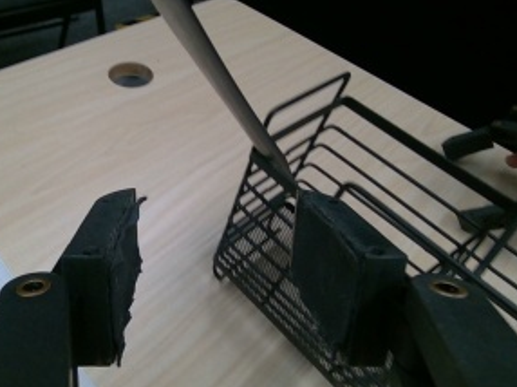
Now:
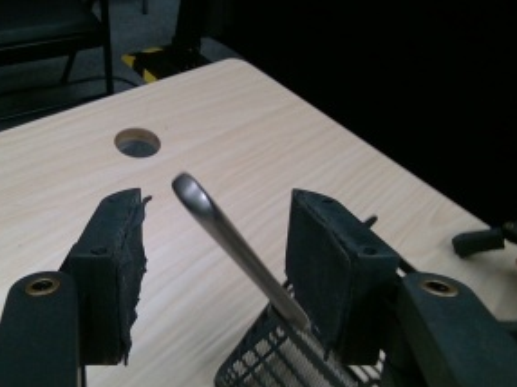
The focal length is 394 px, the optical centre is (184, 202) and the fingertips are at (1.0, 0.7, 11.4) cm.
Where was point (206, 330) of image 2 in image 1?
[205, 229]
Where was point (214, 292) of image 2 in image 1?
[210, 197]
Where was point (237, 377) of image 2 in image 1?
[240, 254]
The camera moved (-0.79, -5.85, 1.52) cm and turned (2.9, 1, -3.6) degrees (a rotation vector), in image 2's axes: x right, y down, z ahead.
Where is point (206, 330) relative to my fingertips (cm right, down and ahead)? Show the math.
Same point in image 1: (205, 229)
Lens distortion: small
Corrected for the turn = (205, 229) rotated by (-2.9, -1, 3.6) degrees = (196, 250)
Parallax in y = 250 - 330 = -80 px
Pixels from centre = 250 - 202 = 48 px
Depth = (focal length * move down - pixels from centre * move ahead) / parallax = (394 * (-5.85) - 48 * 1.52) / (-80) = (-2304.9 - 72.96) / (-80) = -2377.86 / (-80) = 29.7 cm
Right of the camera = (x - centre x) * depth / focal length = (206 - 184) * 29.7 / 394 = 1.7 cm
Down from the camera = (y - centre y) * depth / focal length = (330 - 202) * 29.7 / 394 = 9.6 cm
From the fingertips = (right, down, depth) - fingertips = (1.7, 9.6, 29.7) - (1.0, 0.7, 11.4) = (0.7, 8.9, 18.3) cm
Would the fingertips close on that exact spot? no
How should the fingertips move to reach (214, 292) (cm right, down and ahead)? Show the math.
Same point in image 1: (210, 197)
Lens distortion: small
Corrected for the turn = (210, 197) rotated by (-2.9, -1, 3.6) degrees = (203, 218)
Parallax in y = 218 - 292 = -74 px
Pixels from centre = 218 - 202 = 16 px
Depth = (focal length * move down - pixels from centre * move ahead) / parallax = (394 * (-5.85) - 16 * 1.52) / (-74) = (-2304.9 - 24.32) / (-74) = -2329.22 / (-74) = 31.5 cm
Right of the camera = (x - centre x) * depth / focal length = (214 - 184) * 31.5 / 394 = 2.4 cm
Down from the camera = (y - centre y) * depth / focal length = (292 - 202) * 31.5 / 394 = 7.2 cm
From the fingertips = (right, down, depth) - fingertips = (2.4, 7.2, 31.5) - (1.0, 0.7, 11.4) = (1.4, 6.5, 20.1) cm
Would the fingertips close on that exact spot? no
